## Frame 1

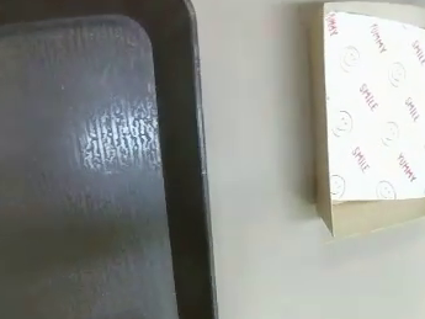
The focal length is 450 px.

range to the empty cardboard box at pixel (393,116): 0.306 meters
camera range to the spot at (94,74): 0.231 meters
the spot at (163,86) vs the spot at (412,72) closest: the spot at (163,86)
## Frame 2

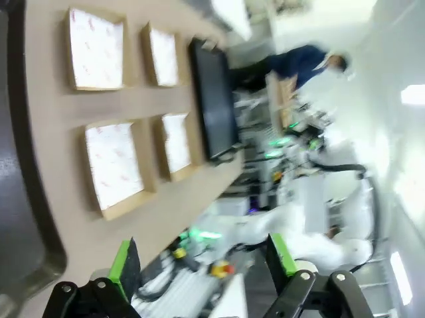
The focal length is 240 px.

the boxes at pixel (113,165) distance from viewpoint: 0.382 meters
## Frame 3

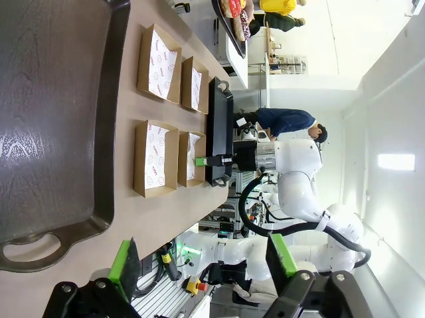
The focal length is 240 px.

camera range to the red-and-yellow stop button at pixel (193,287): 1.004 meters
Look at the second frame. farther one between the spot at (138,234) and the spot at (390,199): the spot at (390,199)
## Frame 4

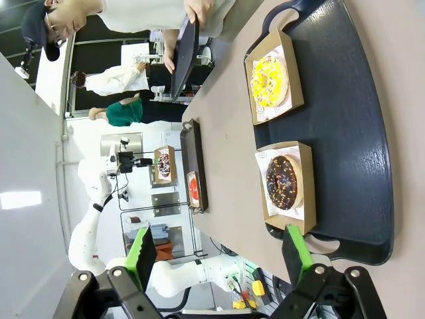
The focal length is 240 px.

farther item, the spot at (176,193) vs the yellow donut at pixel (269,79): the spot at (176,193)
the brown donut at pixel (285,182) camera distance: 0.385 meters
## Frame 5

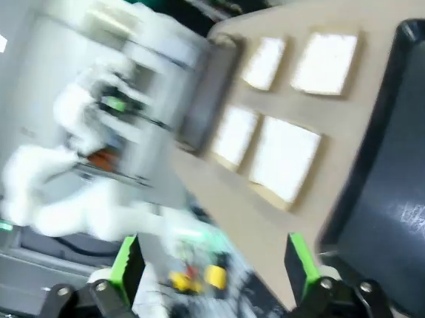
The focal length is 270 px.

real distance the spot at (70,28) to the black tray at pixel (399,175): 4.544 meters
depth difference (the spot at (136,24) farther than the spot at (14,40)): 1.233 meters
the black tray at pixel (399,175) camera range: 0.287 meters
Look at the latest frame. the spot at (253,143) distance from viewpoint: 0.607 meters
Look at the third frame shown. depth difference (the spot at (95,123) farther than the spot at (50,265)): 0.117 meters
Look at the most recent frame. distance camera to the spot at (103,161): 4.199 meters
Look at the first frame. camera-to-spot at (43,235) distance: 0.233 meters
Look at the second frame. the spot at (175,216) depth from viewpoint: 0.538 meters
